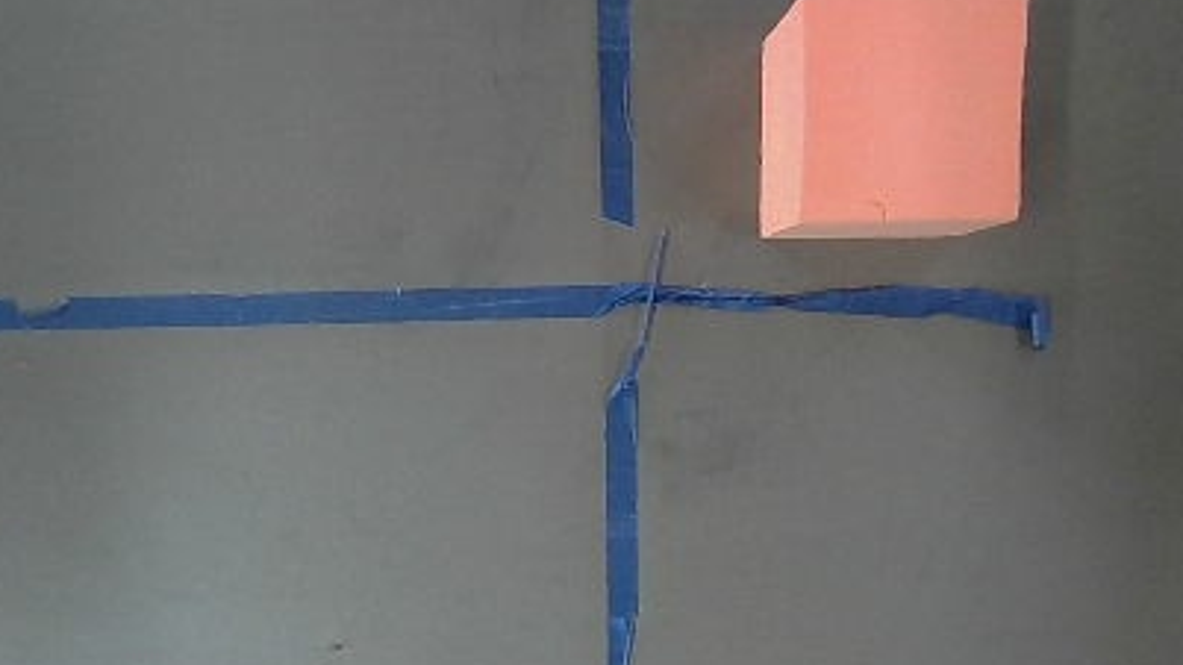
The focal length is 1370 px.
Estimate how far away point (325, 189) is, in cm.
42.6
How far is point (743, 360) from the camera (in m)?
0.434
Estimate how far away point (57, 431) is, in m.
0.436
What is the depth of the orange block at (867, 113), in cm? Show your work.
True span ~ 7.3 cm
Opposite edges: (763, 113), (1019, 113)
Span in the image = 1019 - 763 = 256 px
Distance = focal length * true span / span in the image = 1370 * 7.3 / 256 = 39.1 cm
